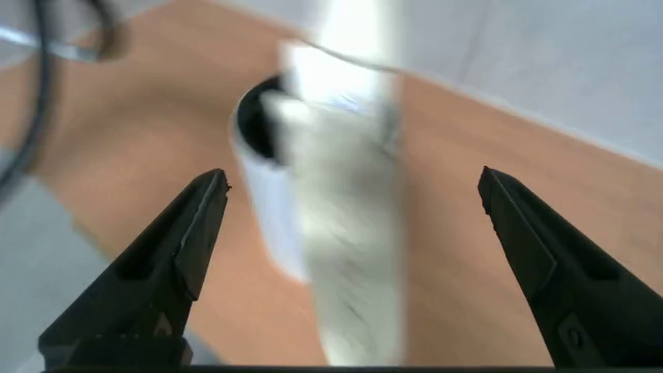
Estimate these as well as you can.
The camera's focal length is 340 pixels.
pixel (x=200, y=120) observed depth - 59 centimetres.
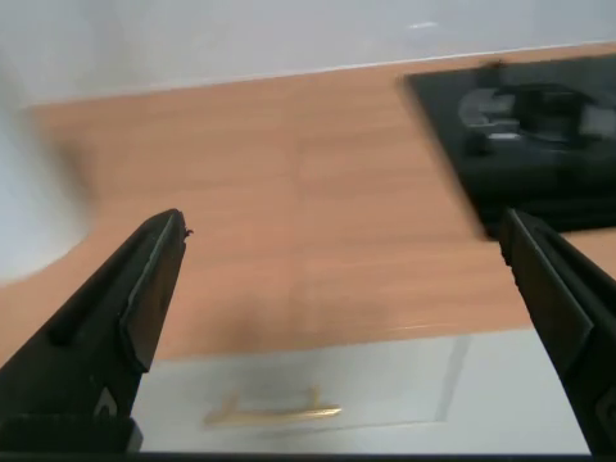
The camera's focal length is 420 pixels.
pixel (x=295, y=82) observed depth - 68 centimetres.
